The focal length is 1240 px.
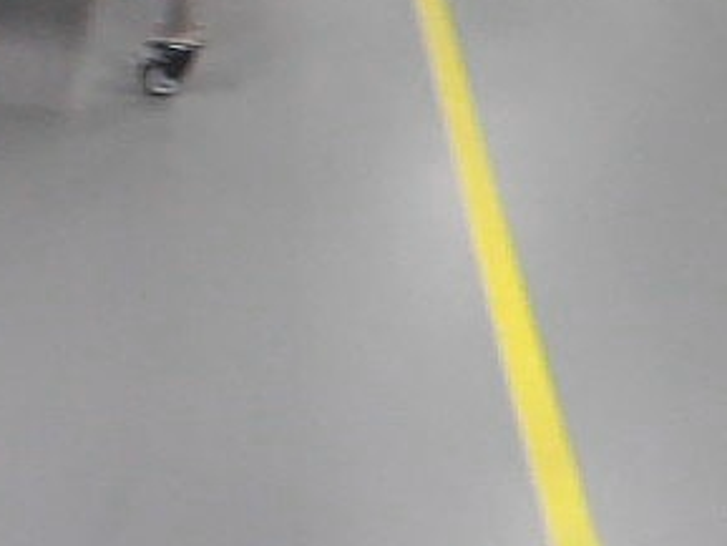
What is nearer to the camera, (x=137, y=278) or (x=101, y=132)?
(x=137, y=278)

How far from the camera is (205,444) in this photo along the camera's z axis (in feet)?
4.651

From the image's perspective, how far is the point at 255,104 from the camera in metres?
2.060

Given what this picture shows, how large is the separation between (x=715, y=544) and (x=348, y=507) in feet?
1.368

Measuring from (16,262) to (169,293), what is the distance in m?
0.208

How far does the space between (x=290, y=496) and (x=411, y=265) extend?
0.491 metres

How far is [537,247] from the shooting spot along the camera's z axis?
1867 mm

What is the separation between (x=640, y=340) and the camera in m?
1.719

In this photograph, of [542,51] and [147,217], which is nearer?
[147,217]

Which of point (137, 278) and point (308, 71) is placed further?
point (308, 71)

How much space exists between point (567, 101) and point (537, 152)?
0.689 feet

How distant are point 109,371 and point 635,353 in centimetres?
69.7

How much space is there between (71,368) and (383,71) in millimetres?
969

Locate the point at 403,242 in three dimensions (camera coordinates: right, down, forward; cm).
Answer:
(5.7, -4.3, 181.5)

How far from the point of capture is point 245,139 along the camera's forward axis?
1.965 m

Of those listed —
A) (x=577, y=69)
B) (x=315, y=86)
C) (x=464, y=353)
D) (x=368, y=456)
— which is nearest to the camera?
(x=368, y=456)

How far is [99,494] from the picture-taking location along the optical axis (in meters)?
1.328

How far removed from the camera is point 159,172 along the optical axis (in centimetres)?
185.7

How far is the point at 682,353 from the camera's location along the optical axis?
1724mm

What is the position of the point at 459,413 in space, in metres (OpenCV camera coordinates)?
(0.115, 0.172, 1.527)

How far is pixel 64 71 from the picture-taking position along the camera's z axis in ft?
6.739

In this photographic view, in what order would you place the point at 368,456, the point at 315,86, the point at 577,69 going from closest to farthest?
1. the point at 368,456
2. the point at 315,86
3. the point at 577,69

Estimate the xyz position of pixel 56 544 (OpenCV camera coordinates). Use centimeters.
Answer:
(-31.9, 28.4, 126.0)
